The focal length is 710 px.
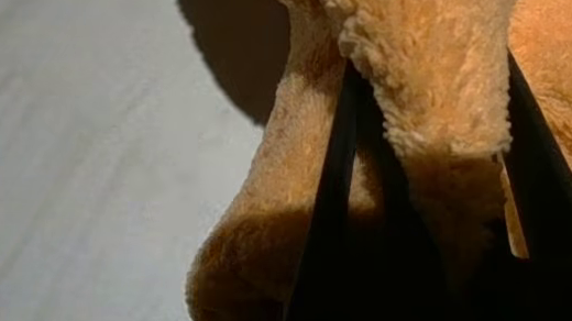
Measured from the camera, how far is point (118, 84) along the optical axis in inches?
7.81

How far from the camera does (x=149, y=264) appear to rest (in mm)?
190

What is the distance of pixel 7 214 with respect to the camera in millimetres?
195

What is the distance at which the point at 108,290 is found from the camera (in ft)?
0.622

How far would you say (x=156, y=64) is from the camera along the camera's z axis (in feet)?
0.651

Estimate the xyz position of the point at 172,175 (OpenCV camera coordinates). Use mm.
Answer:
(-29, 3, 193)

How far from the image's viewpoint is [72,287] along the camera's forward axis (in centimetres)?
19.0

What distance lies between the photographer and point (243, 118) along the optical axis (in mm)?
195

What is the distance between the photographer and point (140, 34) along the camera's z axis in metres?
0.200

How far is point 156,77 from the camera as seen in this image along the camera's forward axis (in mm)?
198
